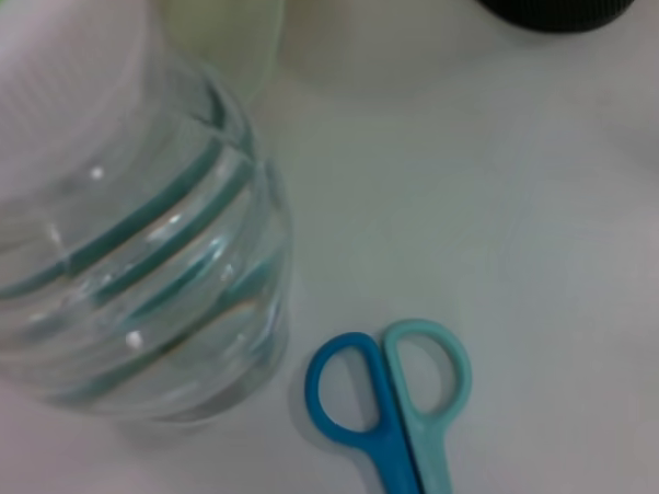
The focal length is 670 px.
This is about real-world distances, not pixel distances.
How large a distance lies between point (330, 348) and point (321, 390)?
13mm

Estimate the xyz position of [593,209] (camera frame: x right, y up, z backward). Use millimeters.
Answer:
(93, 13, -237)

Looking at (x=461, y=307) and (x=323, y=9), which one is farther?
(x=323, y=9)

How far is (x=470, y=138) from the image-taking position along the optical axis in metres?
0.242

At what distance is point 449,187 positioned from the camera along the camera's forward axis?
9.30 inches

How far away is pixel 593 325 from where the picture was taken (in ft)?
0.740

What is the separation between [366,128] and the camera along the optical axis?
0.790 feet

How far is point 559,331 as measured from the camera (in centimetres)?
22.4

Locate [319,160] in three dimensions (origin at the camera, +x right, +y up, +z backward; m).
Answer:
(-0.004, 0.031, -0.236)

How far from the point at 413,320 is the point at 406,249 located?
0.025 metres

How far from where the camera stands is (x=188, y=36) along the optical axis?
0.799ft

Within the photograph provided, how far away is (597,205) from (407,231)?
2.70 inches

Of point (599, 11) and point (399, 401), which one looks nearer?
point (399, 401)

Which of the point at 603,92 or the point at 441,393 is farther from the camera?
the point at 603,92

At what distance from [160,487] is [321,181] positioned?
112mm

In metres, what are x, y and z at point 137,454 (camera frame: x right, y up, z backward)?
(-0.059, -0.064, -0.206)

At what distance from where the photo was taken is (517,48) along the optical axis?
254 millimetres

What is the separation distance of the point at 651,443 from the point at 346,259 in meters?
0.114

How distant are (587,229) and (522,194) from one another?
2.5cm

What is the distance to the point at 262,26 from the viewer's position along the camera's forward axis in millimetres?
246

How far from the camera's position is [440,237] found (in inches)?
9.09
